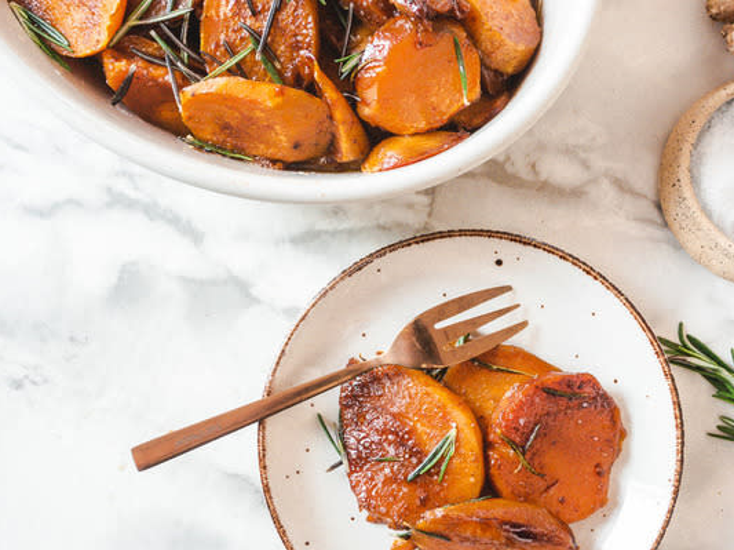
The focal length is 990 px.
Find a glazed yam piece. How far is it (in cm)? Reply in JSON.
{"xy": [495, 536], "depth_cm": 36.0}
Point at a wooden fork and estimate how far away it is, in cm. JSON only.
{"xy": [402, 352], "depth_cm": 37.5}
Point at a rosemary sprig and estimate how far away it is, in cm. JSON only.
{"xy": [460, 68], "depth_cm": 31.3}
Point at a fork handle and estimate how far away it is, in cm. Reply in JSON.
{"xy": [240, 418], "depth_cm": 35.8}
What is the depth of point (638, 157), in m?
0.401
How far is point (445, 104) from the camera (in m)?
0.321
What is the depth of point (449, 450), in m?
0.363
